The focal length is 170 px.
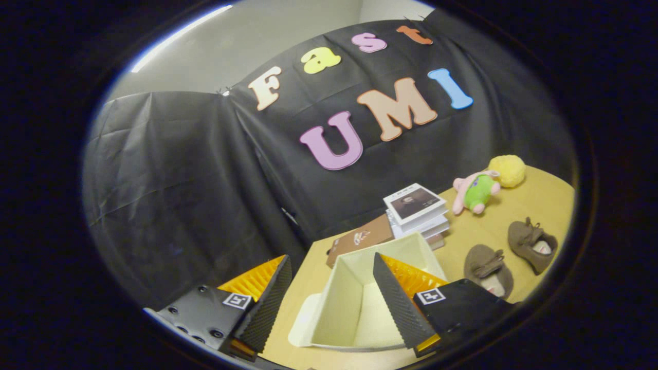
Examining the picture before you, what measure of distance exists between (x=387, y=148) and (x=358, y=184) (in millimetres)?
280

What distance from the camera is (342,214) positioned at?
101.4 cm

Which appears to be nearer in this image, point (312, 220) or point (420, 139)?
point (420, 139)

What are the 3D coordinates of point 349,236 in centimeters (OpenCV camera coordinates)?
(6.8, 21.1, 66.5)

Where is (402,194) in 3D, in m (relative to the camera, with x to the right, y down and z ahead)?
(0.298, 0.014, 0.686)

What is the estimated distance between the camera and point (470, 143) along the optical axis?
26.68 inches

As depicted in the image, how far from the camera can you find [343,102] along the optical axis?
819 mm

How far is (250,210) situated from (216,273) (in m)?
0.456

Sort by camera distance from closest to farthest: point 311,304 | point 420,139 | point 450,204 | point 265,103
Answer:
point 311,304 → point 450,204 → point 420,139 → point 265,103

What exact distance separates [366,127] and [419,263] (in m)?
0.774

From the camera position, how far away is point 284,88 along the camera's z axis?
86.5 cm

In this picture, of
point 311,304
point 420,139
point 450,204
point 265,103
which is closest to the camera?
point 311,304

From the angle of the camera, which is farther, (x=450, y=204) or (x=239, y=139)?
(x=239, y=139)

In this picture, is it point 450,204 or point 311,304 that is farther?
point 450,204

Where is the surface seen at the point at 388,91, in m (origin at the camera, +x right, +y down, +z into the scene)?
(0.302, -0.628, 0.734)

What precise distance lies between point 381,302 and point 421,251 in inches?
7.02

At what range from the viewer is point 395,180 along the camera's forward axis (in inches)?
34.68

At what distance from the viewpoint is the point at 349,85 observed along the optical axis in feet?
2.536

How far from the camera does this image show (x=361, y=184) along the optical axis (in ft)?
3.068

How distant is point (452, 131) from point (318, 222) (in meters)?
1.041

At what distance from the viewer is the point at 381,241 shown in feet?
1.582

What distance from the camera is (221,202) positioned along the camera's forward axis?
75.4cm

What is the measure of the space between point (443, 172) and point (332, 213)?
28.06 inches
